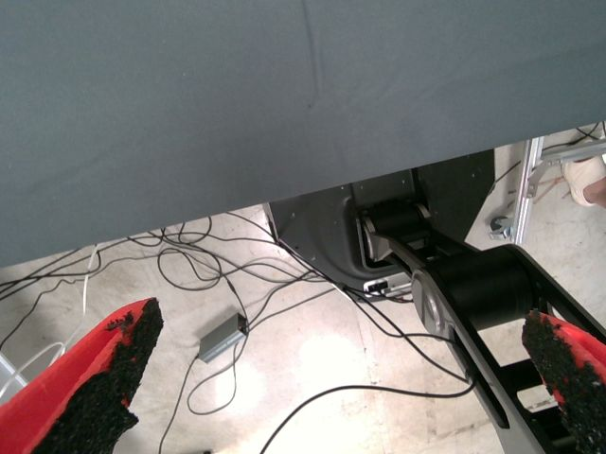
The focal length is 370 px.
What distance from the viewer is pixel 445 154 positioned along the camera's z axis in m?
0.304

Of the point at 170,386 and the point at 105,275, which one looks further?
the point at 170,386

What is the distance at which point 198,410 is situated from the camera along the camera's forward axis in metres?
1.737

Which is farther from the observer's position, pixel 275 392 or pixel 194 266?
pixel 275 392

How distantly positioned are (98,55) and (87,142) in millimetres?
58

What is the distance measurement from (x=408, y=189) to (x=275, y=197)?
0.785 metres

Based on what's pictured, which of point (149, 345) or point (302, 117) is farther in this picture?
point (302, 117)

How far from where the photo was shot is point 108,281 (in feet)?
4.336

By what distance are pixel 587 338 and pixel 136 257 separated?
138.8 cm

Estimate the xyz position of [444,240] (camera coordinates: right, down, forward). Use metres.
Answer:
(0.298, 0.020, 0.812)

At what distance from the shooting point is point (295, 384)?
1.750 m

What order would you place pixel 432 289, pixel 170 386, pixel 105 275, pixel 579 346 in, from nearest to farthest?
1. pixel 579 346
2. pixel 432 289
3. pixel 105 275
4. pixel 170 386

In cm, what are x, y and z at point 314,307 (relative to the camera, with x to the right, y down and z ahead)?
(2.3, 31.6, 153.9)

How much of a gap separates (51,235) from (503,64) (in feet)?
1.198

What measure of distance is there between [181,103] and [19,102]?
3.90 inches

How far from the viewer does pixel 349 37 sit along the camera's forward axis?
249mm

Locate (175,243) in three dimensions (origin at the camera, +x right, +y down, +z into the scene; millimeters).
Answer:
(-468, 41, 1294)

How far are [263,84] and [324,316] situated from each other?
1.396 m

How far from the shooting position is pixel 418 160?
30.2 centimetres

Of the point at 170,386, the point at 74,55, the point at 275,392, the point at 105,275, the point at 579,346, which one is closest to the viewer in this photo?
the point at 579,346

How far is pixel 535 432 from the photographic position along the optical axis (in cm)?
37.6

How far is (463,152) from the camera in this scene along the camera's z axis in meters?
0.306

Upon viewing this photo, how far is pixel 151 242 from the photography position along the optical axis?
1277mm
